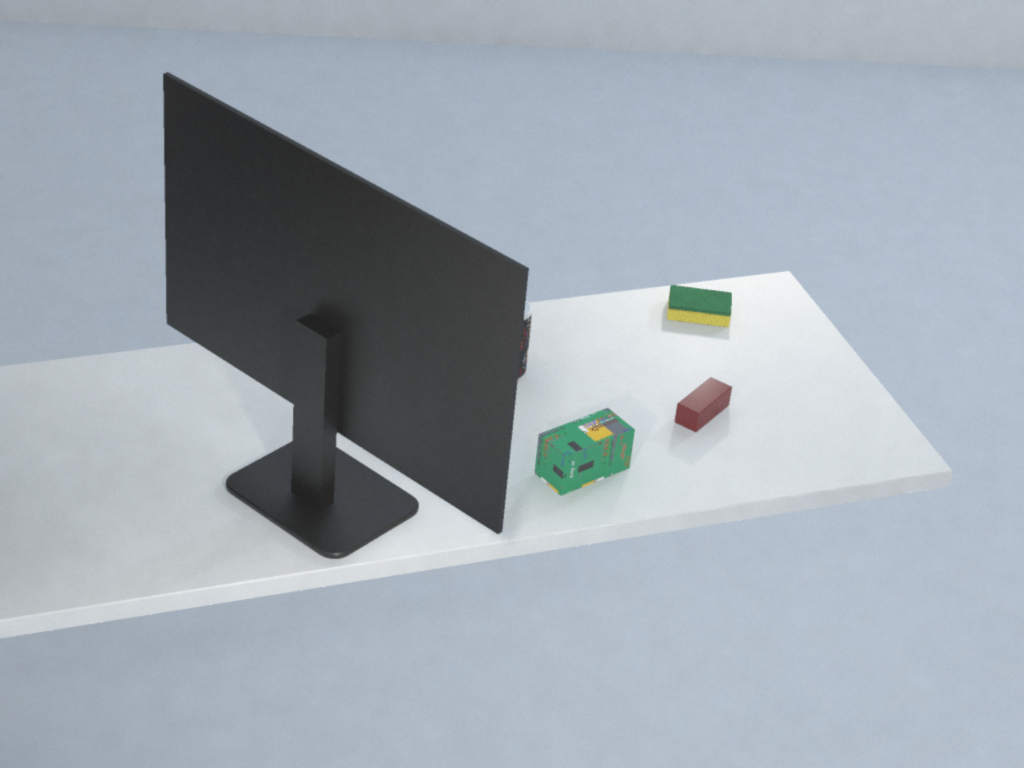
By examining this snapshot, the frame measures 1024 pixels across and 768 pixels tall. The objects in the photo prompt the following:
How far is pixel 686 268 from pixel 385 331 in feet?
7.421

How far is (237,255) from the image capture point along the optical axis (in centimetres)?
272.9

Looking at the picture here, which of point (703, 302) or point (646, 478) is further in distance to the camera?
point (703, 302)

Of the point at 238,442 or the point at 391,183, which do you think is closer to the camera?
the point at 238,442

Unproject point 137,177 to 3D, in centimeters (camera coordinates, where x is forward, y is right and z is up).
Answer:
(490.2, -85.9, 47.4)

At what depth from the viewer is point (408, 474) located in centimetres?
266.2

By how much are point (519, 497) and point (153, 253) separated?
2.002m

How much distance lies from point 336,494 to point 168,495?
21.9cm

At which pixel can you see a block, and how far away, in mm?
(703, 404), 3005 mm

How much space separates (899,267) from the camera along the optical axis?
15.907 feet

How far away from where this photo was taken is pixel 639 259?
4785 millimetres

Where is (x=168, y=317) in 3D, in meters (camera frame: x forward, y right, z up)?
(2.892, -0.465, 0.090)

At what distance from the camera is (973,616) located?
3860 millimetres

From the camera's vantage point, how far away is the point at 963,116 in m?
5.497

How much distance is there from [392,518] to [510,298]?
48.6cm

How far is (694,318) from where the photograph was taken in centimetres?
323.2

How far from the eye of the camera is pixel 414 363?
2568 mm

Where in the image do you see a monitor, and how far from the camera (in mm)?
[340, 325], 2639 mm

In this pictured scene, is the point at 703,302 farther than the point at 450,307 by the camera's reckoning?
Yes
